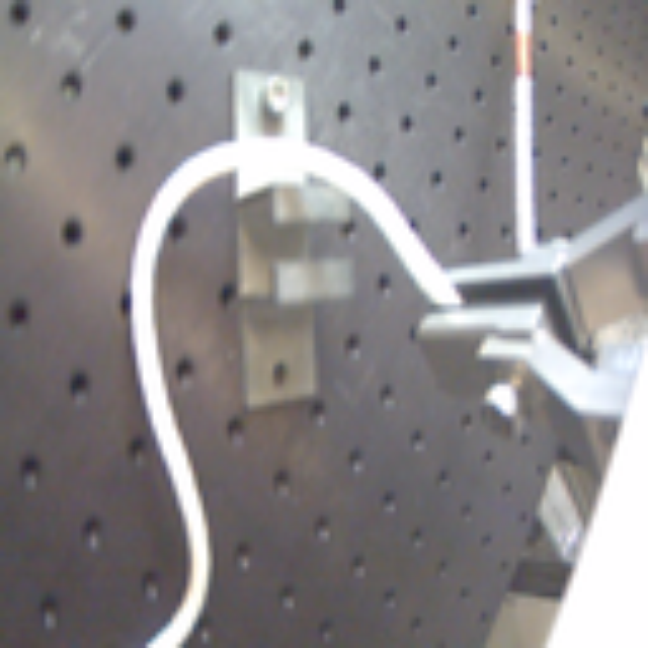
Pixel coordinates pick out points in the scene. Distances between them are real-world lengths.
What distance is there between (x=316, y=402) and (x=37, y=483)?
0.349 ft

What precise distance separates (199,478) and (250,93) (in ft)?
0.334

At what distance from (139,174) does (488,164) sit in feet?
0.583

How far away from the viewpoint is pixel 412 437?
23.9cm

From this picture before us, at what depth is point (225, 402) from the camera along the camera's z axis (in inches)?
7.07

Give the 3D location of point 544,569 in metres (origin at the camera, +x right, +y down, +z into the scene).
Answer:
(0.231, 0.195, 0.519)

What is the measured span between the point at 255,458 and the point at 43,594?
0.269ft

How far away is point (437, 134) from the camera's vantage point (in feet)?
0.784

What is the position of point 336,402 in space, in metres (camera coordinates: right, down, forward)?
(0.003, 0.022, 0.207)

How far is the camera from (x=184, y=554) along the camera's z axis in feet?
0.560

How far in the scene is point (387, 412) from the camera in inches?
8.80

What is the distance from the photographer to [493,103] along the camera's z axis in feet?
0.871

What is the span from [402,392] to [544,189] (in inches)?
5.66

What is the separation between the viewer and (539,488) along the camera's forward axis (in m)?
0.299

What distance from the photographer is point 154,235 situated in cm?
14.9

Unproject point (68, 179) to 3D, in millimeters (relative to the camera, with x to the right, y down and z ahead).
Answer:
(-79, -34, 146)

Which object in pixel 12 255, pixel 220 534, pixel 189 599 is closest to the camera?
pixel 12 255

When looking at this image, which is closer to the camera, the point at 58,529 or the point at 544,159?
the point at 58,529

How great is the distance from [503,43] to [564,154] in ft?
0.246

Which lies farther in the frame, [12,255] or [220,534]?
[220,534]

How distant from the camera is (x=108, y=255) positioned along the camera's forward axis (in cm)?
15.5

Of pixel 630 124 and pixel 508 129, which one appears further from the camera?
pixel 630 124

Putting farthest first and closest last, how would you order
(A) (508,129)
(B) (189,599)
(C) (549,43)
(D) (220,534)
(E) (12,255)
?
(C) (549,43)
(A) (508,129)
(D) (220,534)
(B) (189,599)
(E) (12,255)
